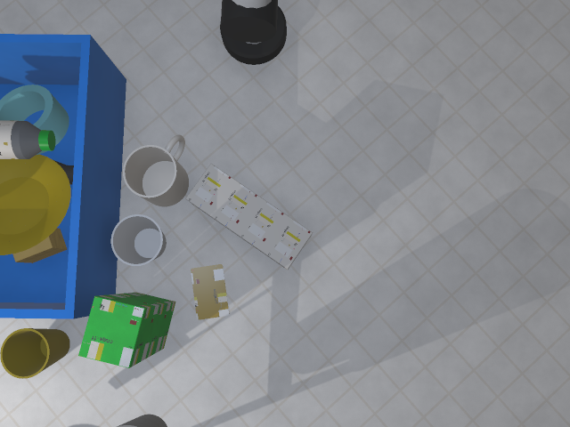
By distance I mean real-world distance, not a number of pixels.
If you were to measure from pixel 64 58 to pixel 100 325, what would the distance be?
16.29 inches

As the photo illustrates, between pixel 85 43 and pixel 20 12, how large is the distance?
0.287 meters

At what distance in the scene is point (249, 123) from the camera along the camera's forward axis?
0.913 metres

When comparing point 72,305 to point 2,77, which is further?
point 2,77

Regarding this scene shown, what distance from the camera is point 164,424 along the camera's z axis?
72.4 centimetres

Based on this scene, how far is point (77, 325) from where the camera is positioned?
0.873 metres

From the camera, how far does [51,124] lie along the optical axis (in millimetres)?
808

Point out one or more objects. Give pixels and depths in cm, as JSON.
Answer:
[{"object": "mug", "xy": [157, 173], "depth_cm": 89.9}, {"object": "bottle", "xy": [23, 140], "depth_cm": 74.0}]

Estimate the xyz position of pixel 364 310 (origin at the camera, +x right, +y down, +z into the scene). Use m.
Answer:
(0.132, 0.160, 0.874)

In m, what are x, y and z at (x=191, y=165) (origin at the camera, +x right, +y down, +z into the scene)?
(-0.159, -0.082, 0.904)

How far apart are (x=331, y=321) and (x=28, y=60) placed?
0.634m

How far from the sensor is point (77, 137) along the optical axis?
73.7 cm

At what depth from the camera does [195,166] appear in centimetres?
90.4

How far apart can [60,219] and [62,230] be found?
106 mm

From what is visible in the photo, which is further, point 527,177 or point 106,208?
point 527,177

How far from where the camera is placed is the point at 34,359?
833 millimetres

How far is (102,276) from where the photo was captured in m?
0.817

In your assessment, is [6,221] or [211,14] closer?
[6,221]
